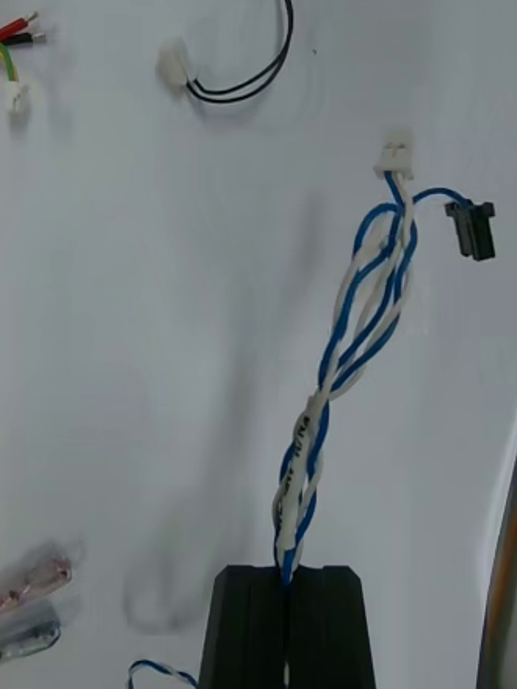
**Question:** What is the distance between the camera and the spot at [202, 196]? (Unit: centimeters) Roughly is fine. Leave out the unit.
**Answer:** 14

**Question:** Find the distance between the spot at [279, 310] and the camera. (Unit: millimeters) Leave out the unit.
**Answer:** 146

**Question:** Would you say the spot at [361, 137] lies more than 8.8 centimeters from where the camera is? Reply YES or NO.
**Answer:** YES.

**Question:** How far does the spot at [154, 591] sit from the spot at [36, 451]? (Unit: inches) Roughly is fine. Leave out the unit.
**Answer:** 2

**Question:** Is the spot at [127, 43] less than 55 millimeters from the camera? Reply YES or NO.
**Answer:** NO.

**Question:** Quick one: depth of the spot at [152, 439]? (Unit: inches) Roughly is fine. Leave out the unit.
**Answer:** 6

